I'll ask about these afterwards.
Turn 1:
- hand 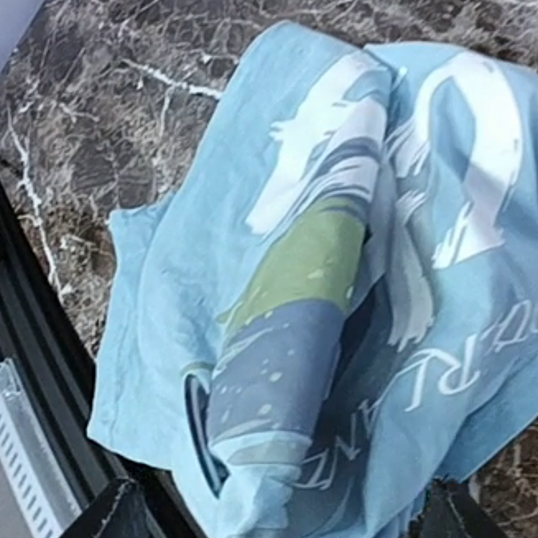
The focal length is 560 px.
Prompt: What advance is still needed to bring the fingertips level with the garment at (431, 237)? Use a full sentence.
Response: The forward offset of the garment at (431, 237) from the gripper's fingertips along the tool axis is 0.104 m.

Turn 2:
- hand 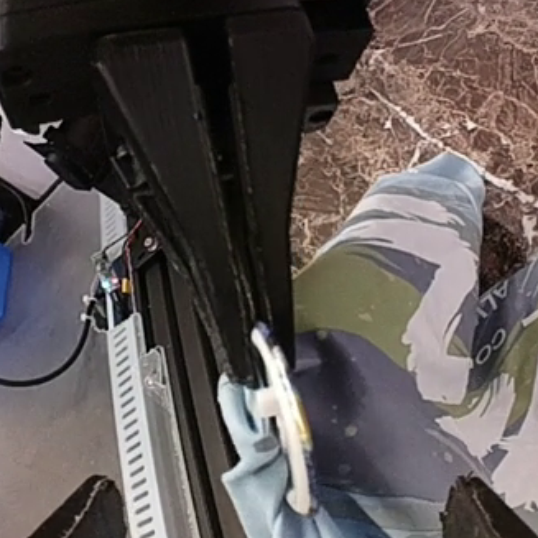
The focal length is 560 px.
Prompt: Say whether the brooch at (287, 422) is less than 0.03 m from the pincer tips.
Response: Yes

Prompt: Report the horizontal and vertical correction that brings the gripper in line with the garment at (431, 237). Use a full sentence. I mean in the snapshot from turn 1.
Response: To point right at the garment at (431, 237), I need to shift 0.049 m right and 0.002 m up.

